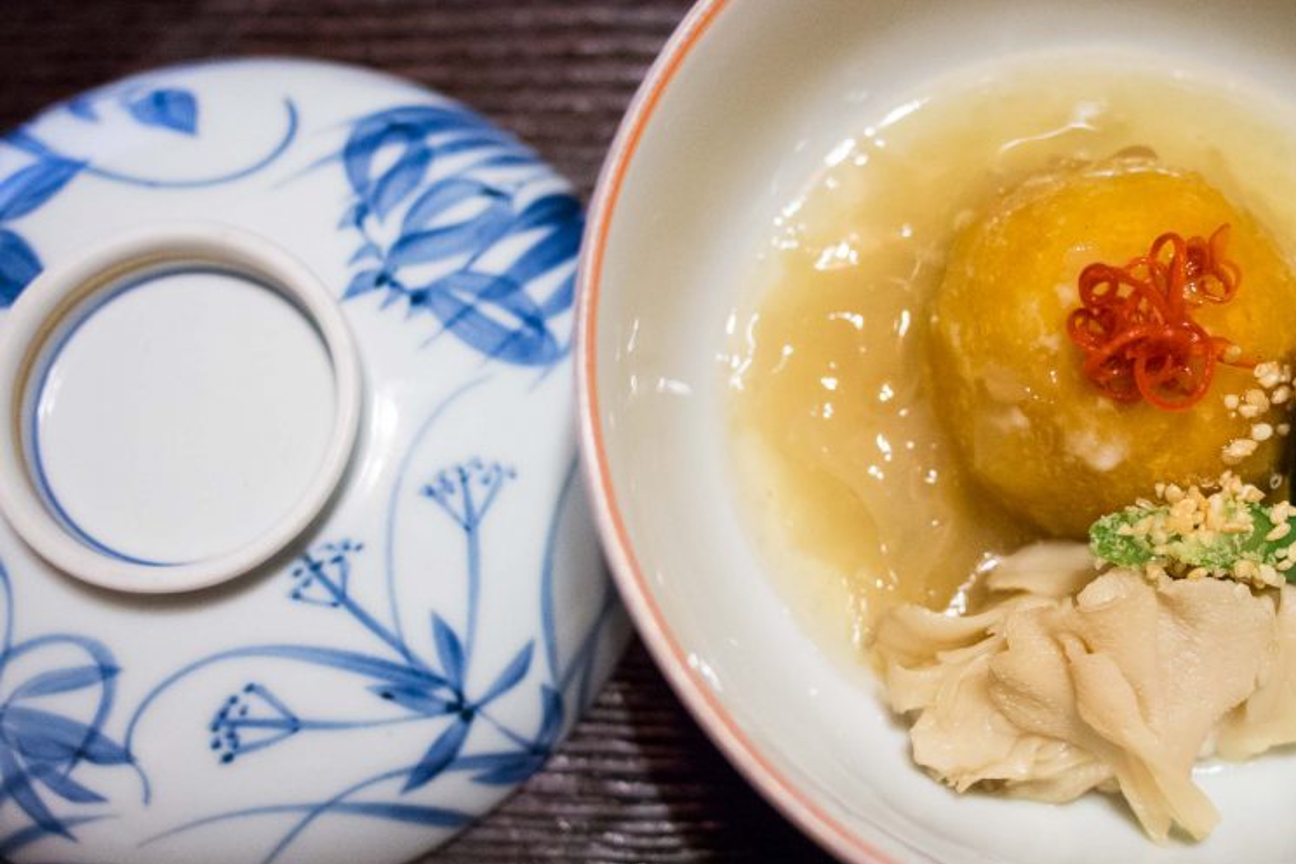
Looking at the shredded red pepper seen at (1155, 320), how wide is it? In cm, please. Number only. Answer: 2.2
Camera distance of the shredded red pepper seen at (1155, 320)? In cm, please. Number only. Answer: 19.9
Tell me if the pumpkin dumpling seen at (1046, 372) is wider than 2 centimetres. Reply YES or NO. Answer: YES
